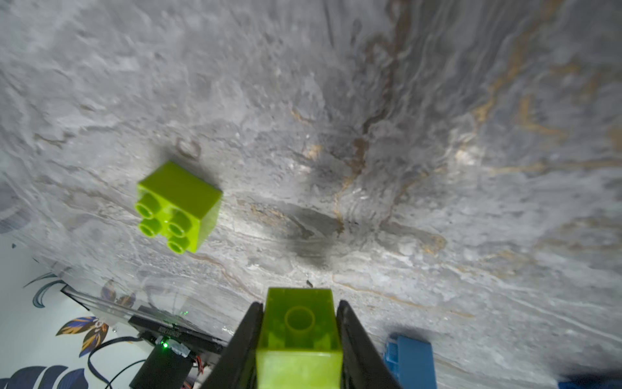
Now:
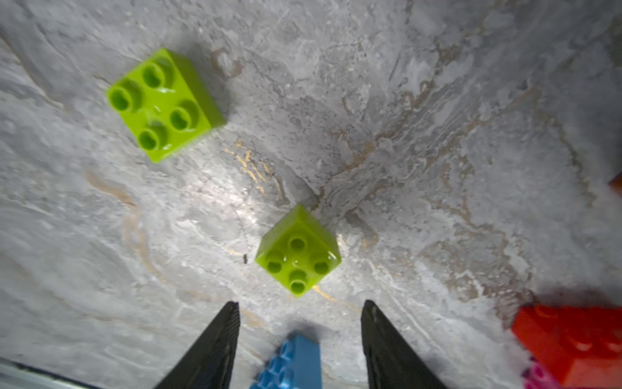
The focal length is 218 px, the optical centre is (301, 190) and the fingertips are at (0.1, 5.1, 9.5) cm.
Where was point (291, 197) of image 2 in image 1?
[312, 228]
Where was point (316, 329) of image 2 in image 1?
[419, 332]
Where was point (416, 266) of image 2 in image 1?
[541, 260]
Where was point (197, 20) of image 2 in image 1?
[151, 130]
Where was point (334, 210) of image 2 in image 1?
[364, 226]
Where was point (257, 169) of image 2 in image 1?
[267, 216]
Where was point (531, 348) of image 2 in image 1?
out of view
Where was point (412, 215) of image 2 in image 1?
[489, 198]
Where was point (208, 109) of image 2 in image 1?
[195, 200]
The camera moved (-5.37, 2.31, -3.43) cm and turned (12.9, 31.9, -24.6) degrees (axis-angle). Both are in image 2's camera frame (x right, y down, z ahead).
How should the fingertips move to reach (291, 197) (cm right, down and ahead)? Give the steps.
In image 1: (312, 228)
Lens distortion: small
Without the rotation = (312, 228) rotated by (-12.9, -31.9, 24.6) degrees = (144, 264)
Shift in x = 144 − 291 = -147 px
Pixels from centre = 144 − 301 = -157 px
Depth = (focal length × move right − pixels from centre × move ahead) ÷ shift = (218 × (-5.37) − (-157) × (-3.43)) ÷ (-147) = (-1170.66 − 538.51) ÷ (-147) = -1709.17 ÷ (-147) = 11.6 cm
Right of the camera = (x − centre x) × depth ÷ focal length = (291 − 301) × 11.6 ÷ 218 = -0.5 cm
Down from the camera = (y − centre y) × depth ÷ focal length = (197 − 190) × 11.6 ÷ 218 = 0.4 cm
From the fingertips = (right, down, depth) − fingertips = (-0.5, 0.4, 11.6) − (0.1, 5.1, 9.5) = (-0.6, -4.7, 2.1) cm
Would closing now pinch that exact spot? no
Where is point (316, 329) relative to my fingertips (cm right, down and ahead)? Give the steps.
In image 1: (419, 332)
Lens distortion: small
Without the rotation = (419, 332) rotated by (-12.9, -31.9, 24.6) degrees = (212, 419)
Shift in x = 212 − 316 = -104 px
Pixels from centre = 212 − 301 = -89 px
Depth = (focal length × move right − pixels from centre × move ahead) ÷ shift = (218 × (-5.37) − (-89) × (-3.43)) ÷ (-104) = (-1170.66 − 305.27) ÷ (-104) = -1475.93 ÷ (-104) = 14.2 cm
Right of the camera ≈ 1.0 cm
Down from the camera ≈ 8.5 cm
From the fingertips = (right, down, depth) − fingertips = (1.0, 8.5, 14.2) − (0.1, 5.1, 9.5) = (0.9, 3.4, 4.7) cm
Would closing now pinch that exact spot? no
